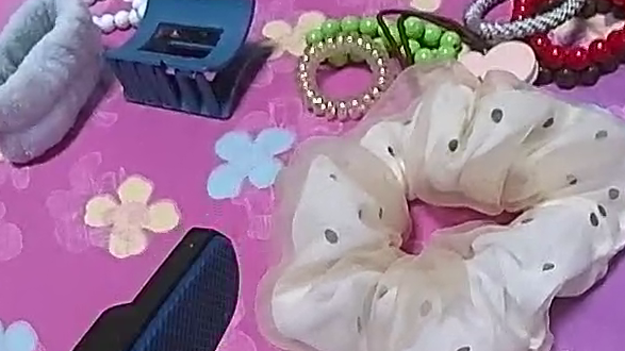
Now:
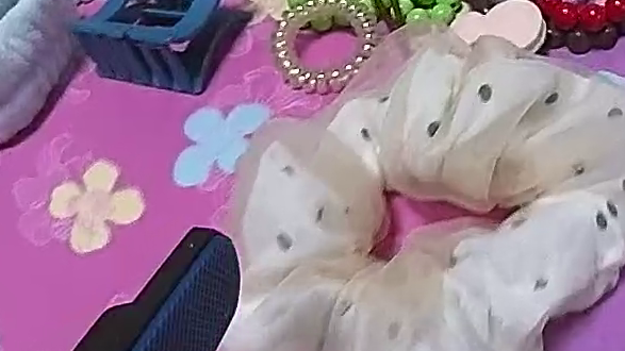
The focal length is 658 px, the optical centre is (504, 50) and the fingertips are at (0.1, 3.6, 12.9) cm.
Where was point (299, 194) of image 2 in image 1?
[343, 196]
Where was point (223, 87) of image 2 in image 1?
[248, 113]
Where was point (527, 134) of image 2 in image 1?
[530, 151]
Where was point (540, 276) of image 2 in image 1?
[547, 261]
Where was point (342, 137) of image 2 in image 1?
[373, 152]
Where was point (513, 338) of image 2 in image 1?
[525, 315]
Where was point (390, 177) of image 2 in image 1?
[413, 187]
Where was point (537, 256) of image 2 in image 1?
[544, 247]
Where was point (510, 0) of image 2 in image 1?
[507, 42]
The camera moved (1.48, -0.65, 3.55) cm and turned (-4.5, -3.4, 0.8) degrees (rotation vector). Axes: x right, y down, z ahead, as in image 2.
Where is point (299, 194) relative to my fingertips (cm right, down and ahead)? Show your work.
Match in image 1: (343, 196)
Lens distortion: large, but it has little effect on this depth
Corrected for the turn = (343, 196) rotated by (4.5, 3.4, -0.8) degrees = (387, 143)
Disparity in x = 387 - 299 = 88 px
Pixels from centre = 387 - 504 = -117 px
Depth = (focal length * move right - pixels from centre * move ahead) / disparity = (658 * 1.48 - (-117) * 3.55) / 88 = (973.84 - (-415.35)) / 88 = 1389.19 / 88 = 15.8 cm
Right of the camera: about -5.2 cm
Down from the camera: about 3.6 cm
Offset = (right, down, depth) - fingertips = (-5.2, 3.6, 15.8) - (0.1, 3.6, 12.9) = (-5.3, 0.0, 2.9) cm
Would the fingertips close on that exact spot? no
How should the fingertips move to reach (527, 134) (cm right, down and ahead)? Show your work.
Match in image 1: (530, 151)
Lens distortion: small
Corrected for the turn = (530, 151) rotated by (4.5, 3.4, -0.8) degrees = (570, 98)
Disparity in x = 570 - 527 = 43 px
Pixels from centre = 570 - 504 = 66 px
Depth = (focal length * move right - pixels from centre * move ahead) / disparity = (658 * 1.48 - 66 * 3.55) / 43 = (973.84 - 234.3) / 43 = 739.54 / 43 = 17.2 cm
Right of the camera = (x - centre x) * depth / focal length = (527 - 504) * 17.2 / 658 = 0.6 cm
Down from the camera = (y - centre y) * depth / focal length = (134 - 50) * 17.2 / 658 = 2.2 cm
Offset = (right, down, depth) - fingertips = (0.6, 2.2, 17.2) - (0.1, 3.6, 12.9) = (0.5, -1.4, 4.3) cm
Would the fingertips close on that exact spot? no
